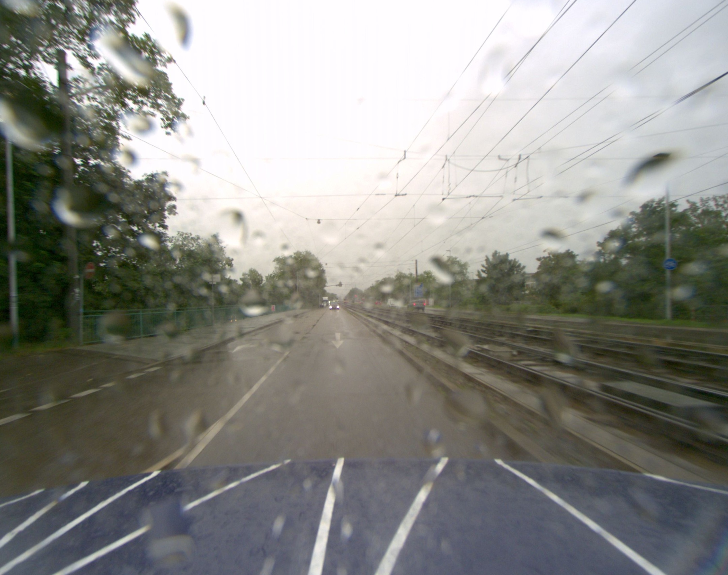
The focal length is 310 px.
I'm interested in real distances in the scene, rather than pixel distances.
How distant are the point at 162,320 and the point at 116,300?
216 inches

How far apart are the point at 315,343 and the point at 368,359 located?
3.98 meters

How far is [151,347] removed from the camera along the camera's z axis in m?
11.2

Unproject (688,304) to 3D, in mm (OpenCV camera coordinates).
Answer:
(20738, 1209, 21513)

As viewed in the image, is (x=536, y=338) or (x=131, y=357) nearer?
(x=131, y=357)

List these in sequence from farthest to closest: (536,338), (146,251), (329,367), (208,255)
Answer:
(208,255)
(146,251)
(536,338)
(329,367)

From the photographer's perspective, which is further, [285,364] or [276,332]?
[276,332]

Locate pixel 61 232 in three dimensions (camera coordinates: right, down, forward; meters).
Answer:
(-12.63, -2.27, 11.96)

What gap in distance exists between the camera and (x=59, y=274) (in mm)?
10614

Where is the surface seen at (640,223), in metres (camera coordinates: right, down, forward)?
(22.33, -5.12, 27.28)

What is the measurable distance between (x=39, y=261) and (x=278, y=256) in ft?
213

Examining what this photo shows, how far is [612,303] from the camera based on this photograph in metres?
29.6

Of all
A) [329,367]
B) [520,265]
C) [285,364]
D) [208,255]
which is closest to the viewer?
[329,367]

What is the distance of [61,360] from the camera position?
8835 mm

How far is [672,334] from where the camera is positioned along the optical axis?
13.5 meters

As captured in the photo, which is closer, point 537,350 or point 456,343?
point 537,350

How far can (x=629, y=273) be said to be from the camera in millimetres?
25508

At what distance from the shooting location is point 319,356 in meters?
9.14

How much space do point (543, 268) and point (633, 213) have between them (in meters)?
14.8

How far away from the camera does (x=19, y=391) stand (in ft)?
19.9

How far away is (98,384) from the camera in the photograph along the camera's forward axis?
22.1ft

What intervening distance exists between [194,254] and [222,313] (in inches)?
181

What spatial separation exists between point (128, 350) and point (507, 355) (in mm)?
12641
